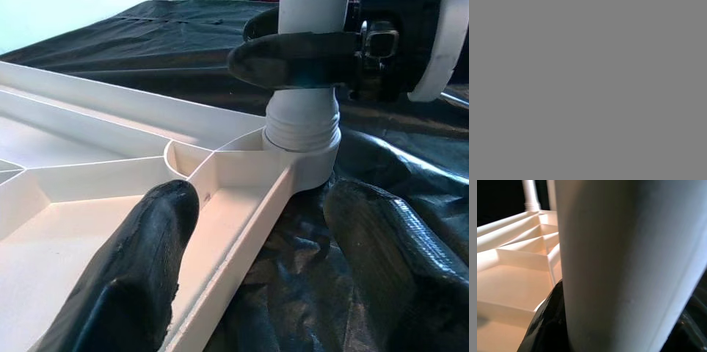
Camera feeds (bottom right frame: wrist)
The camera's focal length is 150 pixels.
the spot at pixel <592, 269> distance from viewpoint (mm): 53
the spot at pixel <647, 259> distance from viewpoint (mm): 49
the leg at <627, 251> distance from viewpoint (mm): 48
